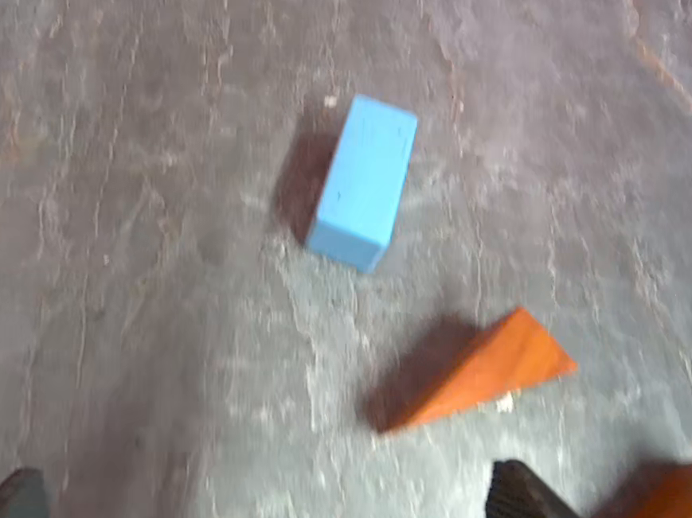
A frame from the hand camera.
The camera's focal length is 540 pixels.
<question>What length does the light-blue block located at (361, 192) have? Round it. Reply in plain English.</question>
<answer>From one end to the other, the light-blue block located at (361, 192) is roughly 6 centimeters.</answer>
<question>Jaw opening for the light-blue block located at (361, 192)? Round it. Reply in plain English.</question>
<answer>The width across the light-blue block located at (361, 192) works out to 3 centimeters.</answer>
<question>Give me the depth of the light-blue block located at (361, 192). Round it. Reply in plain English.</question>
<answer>Judging by eye, the light-blue block located at (361, 192) is 20 centimeters from the camera.</answer>
